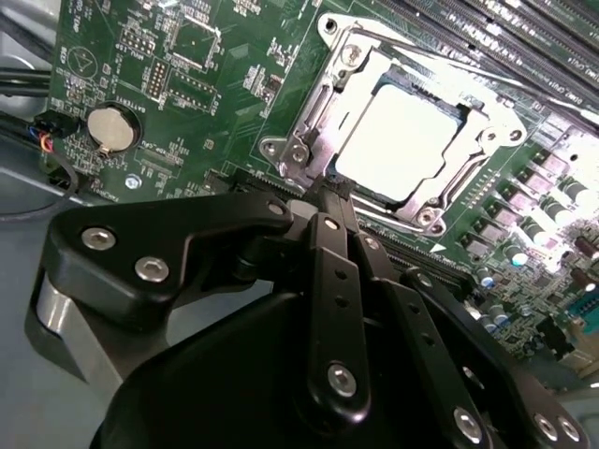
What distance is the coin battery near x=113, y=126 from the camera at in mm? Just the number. 160
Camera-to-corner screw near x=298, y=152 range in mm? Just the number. 165
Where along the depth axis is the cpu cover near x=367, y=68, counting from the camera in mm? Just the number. 144
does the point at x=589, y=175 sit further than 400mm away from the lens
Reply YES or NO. NO
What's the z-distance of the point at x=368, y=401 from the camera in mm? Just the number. 62
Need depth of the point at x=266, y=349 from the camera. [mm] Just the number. 72
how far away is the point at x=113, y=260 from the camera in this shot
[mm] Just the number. 69
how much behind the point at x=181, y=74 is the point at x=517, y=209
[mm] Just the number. 25
